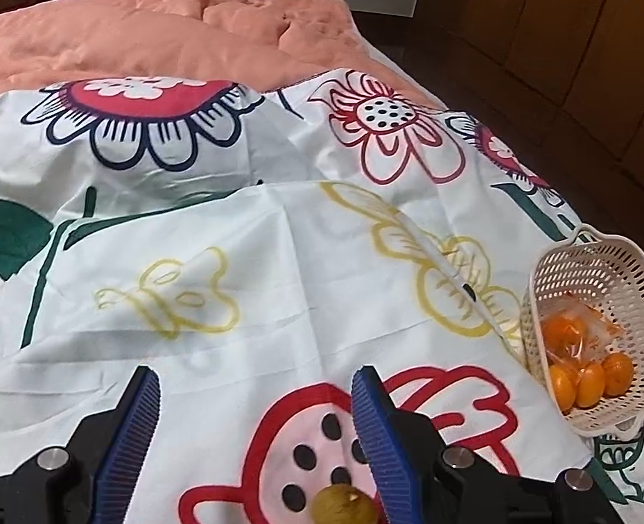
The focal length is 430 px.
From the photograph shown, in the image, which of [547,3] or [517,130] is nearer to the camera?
[547,3]

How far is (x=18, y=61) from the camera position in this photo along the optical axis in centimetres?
56.9

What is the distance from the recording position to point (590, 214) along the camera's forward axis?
166.4cm

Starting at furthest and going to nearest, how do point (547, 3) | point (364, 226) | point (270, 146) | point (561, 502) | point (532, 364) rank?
point (547, 3) → point (270, 146) → point (532, 364) → point (364, 226) → point (561, 502)

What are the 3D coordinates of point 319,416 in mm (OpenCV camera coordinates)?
(0, 72, 191)

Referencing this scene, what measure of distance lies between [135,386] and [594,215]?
6.655 feet

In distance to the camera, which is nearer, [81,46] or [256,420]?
[256,420]

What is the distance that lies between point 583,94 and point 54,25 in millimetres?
1928

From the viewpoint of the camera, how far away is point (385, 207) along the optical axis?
0.324 meters

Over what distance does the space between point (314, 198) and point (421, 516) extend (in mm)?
242

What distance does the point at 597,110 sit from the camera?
4.879ft

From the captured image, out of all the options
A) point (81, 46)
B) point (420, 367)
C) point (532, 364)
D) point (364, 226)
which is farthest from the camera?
point (81, 46)

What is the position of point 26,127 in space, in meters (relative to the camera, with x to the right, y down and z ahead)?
(-0.255, -0.122, 0.296)

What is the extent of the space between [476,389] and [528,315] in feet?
0.491

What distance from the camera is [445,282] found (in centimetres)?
26.5

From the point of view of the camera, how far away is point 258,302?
0.225 metres

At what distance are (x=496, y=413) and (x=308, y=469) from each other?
0.326 ft

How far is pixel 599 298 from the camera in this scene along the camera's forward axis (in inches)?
14.94

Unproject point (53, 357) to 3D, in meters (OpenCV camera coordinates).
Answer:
(-0.125, 0.045, 0.169)

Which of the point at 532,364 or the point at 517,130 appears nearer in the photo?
the point at 532,364

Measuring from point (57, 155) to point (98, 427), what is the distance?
287mm

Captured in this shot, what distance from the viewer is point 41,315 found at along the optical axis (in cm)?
20.2

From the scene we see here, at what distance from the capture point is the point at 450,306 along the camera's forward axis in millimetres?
243
